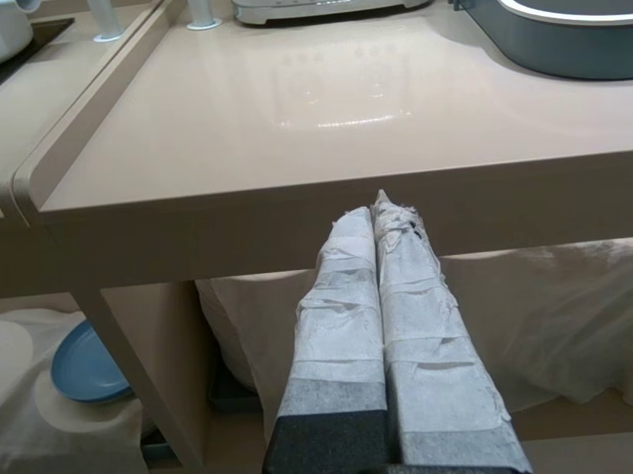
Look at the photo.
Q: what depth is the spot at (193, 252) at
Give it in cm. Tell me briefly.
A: The spot at (193, 252) appears at a camera distance of 44.9cm.
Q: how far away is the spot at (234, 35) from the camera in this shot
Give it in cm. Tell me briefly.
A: The estimated depth of the spot at (234, 35) from the camera is 73.2cm.
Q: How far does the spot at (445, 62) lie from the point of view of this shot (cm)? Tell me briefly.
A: Relative to the camera, the spot at (445, 62) sits at a depth of 56.2cm.
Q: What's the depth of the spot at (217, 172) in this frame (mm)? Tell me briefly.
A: The z-distance from the camera to the spot at (217, 172) is 429mm.
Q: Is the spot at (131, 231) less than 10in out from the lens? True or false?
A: false
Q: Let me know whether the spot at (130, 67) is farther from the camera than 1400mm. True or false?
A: false
